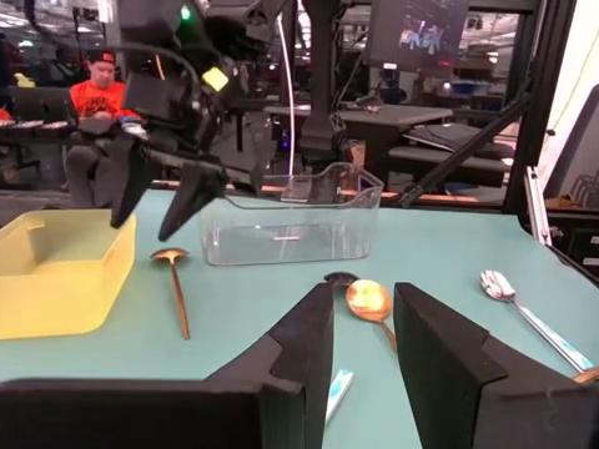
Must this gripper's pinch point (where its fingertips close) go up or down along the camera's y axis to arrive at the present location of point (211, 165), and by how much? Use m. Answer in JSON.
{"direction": "up", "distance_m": 0.076}

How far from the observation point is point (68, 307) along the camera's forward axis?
0.377 m

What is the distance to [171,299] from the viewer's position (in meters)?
0.455

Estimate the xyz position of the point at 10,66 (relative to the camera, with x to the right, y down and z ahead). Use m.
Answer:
(-2.162, -1.184, 3.156)

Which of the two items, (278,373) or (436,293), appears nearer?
(278,373)

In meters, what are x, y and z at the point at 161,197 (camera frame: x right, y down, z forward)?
(-0.259, -0.051, 0.781)

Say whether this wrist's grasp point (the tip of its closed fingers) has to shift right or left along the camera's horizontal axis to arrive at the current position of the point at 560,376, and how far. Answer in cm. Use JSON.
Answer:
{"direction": "right", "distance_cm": 2.3}

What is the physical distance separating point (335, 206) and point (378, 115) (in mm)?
757

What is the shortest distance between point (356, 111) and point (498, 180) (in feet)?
1.544

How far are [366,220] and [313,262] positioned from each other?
0.093 meters

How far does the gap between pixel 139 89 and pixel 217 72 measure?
91 millimetres

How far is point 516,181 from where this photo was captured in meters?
0.728

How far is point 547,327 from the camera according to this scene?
0.401m

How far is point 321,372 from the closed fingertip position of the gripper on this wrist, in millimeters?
39

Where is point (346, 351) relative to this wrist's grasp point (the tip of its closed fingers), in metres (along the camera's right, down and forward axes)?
(0.027, 0.098, 0.266)

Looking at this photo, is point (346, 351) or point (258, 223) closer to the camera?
point (346, 351)

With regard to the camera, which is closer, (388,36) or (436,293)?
(436,293)

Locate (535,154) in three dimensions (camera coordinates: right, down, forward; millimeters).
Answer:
(424, -126, 697)

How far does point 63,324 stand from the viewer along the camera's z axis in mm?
383

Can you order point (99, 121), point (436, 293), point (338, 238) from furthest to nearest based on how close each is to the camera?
point (338, 238)
point (436, 293)
point (99, 121)

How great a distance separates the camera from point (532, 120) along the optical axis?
0.678 meters

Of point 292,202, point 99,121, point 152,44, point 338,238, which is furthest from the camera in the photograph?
point 292,202

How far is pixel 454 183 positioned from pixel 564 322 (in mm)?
652

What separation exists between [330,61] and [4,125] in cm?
198.2

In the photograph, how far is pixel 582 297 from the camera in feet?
1.568

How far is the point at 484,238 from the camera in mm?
655

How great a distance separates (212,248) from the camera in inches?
20.77
